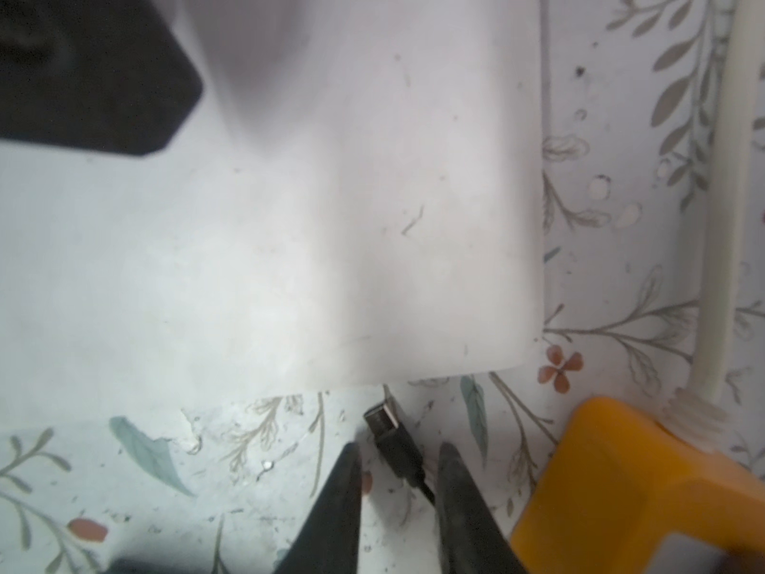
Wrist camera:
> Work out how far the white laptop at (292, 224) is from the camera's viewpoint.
7.7 centimeters
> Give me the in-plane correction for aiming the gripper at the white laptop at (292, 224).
2.6 centimeters left / 6.5 centimeters up
